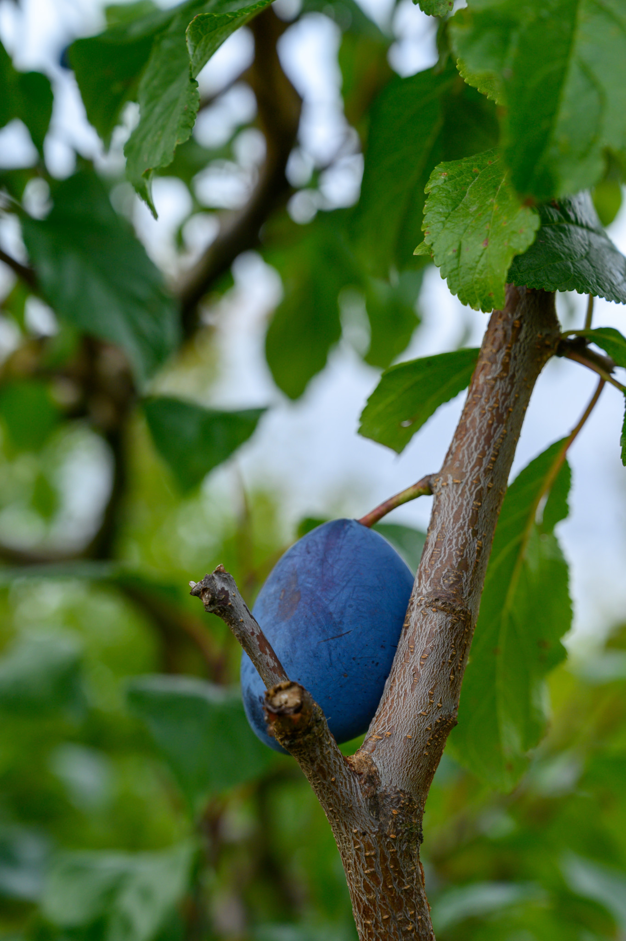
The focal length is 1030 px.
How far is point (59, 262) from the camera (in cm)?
29.3
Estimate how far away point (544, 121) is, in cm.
13.1
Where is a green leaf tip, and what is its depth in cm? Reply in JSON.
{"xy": [476, 228], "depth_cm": 15.6}
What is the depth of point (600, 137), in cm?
13.1
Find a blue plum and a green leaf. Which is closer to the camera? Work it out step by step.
Blue plum: pixel (332, 623), depth ≈ 18.0 cm
Green leaf: pixel (515, 631), depth ≈ 21.5 cm
Compare the depths: 18.0 < 21.5
Closer: blue plum
